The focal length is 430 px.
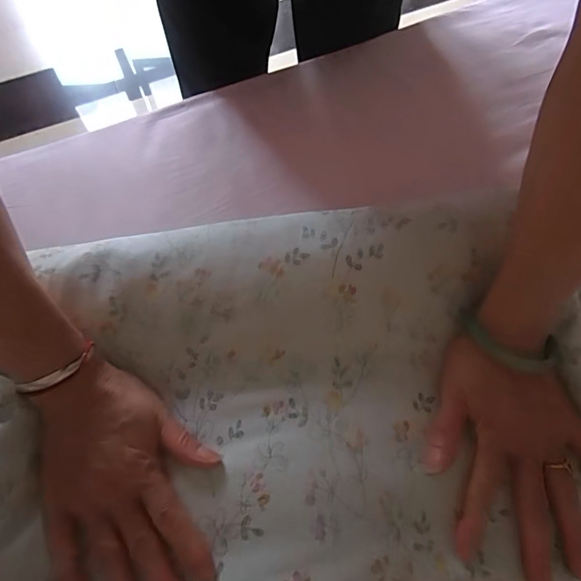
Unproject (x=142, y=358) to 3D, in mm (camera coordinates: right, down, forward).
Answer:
(-121, 53, 347)

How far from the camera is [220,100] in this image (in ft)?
1.69

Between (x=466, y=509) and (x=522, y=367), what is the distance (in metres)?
0.11

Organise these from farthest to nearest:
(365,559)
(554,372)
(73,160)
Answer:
(73,160), (554,372), (365,559)

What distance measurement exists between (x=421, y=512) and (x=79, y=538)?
234 millimetres

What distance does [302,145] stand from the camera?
0.49 m

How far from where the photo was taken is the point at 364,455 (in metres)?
0.32

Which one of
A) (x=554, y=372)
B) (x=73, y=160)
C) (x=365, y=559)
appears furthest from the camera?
(x=73, y=160)

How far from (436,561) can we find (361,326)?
163mm

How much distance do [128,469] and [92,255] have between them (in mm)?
167

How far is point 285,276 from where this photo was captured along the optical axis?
1.117ft

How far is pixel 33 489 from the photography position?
301mm

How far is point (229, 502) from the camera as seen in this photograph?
1.022ft

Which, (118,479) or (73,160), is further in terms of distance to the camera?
(73,160)

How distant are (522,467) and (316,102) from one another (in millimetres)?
434

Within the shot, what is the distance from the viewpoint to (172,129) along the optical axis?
19.57 inches

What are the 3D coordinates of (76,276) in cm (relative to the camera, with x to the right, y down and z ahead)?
(-17.5, -1.3, 34.1)

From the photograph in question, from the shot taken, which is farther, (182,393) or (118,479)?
(182,393)

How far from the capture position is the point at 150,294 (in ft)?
1.12

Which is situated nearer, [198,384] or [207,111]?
[198,384]

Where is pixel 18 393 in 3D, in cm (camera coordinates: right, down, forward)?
(-19.9, 7.3, 31.0)

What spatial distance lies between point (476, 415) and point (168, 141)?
422 mm

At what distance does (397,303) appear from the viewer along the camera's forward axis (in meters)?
0.35
